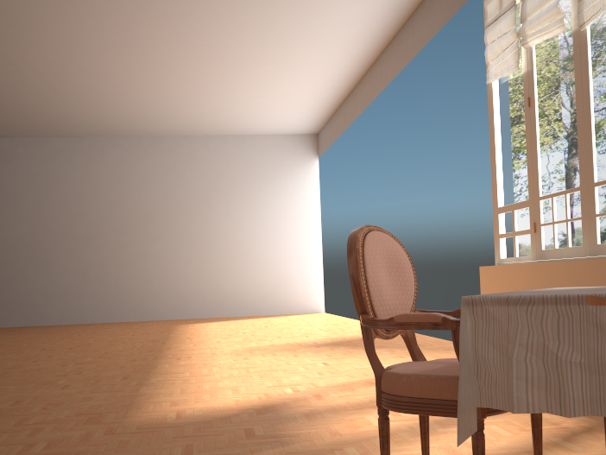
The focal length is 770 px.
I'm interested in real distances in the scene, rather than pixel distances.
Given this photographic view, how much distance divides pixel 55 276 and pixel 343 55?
8418mm

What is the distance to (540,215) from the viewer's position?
235 inches

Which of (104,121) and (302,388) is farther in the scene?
(104,121)

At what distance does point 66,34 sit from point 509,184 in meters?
6.23

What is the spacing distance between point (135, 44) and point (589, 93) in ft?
22.6

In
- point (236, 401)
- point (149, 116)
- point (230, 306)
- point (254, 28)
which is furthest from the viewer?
point (230, 306)

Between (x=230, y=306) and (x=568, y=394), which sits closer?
(x=568, y=394)

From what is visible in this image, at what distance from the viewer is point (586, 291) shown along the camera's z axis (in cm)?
212

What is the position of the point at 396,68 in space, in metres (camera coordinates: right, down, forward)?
(1.27, -2.14, 10.44)

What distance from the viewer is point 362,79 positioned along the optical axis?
12.5 meters

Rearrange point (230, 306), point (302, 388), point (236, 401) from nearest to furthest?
point (236, 401) < point (302, 388) < point (230, 306)

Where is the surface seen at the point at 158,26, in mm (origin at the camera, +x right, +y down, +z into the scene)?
(-1816, -2521, 9744)

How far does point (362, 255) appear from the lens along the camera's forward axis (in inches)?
105

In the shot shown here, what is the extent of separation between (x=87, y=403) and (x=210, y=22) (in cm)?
603

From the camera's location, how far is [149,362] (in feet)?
24.4

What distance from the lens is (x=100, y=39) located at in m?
10.2

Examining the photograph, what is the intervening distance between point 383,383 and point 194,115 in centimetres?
1287

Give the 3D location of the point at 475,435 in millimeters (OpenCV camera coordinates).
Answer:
(508, 614, 2231)

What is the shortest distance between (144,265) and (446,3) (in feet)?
33.1

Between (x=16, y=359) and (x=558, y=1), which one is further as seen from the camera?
(x=16, y=359)

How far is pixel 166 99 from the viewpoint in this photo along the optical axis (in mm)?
13547

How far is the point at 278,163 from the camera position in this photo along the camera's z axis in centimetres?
1706

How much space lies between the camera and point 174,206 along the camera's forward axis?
657 inches
